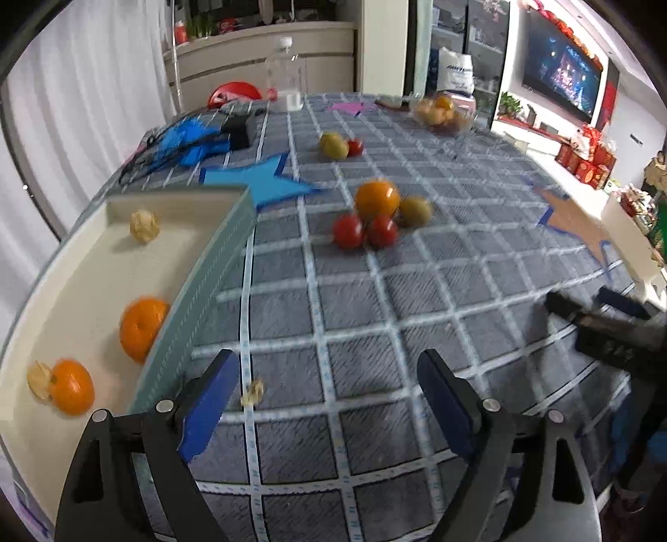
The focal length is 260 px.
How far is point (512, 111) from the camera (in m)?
1.605
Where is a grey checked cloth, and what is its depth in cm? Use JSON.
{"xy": [344, 452], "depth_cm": 10.2}
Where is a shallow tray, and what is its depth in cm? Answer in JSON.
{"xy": [193, 247], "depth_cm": 18.1}
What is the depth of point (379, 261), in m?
0.173
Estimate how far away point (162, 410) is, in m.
0.064
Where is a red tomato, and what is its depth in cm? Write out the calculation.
Position in the image: (348, 228)
Endpoints: (346, 214), (349, 249)
Apparent size = sqrt((349 - 346)^2 + (249 - 214)^2) = 35 px
Actual size: about 2.5 cm
Depth = focal length * actual size / apparent size = 260 * 2.5 / 35 = 18.6 cm
